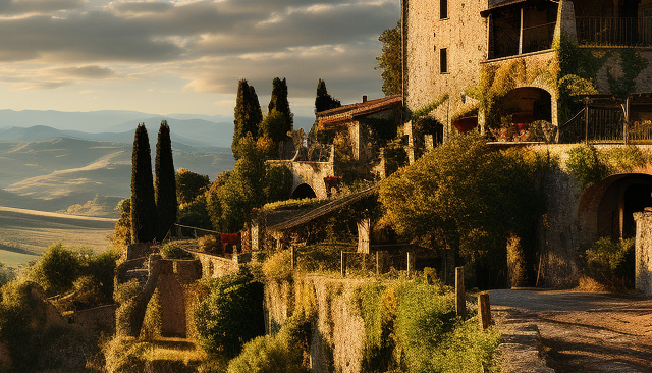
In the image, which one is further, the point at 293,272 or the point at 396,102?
the point at 396,102

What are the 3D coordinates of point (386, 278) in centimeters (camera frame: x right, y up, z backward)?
(155, -245, -2254)

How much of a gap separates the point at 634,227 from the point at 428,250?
7320mm

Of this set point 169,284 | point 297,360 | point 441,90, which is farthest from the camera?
point 441,90

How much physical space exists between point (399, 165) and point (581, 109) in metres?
8.52

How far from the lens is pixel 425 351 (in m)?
18.2

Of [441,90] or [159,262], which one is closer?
[159,262]

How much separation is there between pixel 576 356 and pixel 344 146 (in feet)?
104

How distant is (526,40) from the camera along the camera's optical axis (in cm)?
4076

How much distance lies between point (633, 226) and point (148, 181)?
1054 inches

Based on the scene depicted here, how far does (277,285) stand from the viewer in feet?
94.5

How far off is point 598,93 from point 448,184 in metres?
8.44

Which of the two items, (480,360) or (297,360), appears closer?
(480,360)

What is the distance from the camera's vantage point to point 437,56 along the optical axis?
4618 centimetres

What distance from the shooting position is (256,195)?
48.1 m

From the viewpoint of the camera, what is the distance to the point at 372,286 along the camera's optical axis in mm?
22283

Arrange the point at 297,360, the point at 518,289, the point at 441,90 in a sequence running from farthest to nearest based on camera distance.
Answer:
the point at 441,90 → the point at 518,289 → the point at 297,360

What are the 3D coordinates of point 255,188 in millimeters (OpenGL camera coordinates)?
(-4161, -107, -48461)

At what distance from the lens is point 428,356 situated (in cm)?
1795

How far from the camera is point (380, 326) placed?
2156 centimetres

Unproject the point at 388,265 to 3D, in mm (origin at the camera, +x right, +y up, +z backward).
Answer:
(1826, -2393, -25678)

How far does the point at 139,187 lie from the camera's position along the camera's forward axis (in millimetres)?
48284

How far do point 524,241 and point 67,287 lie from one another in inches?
1056
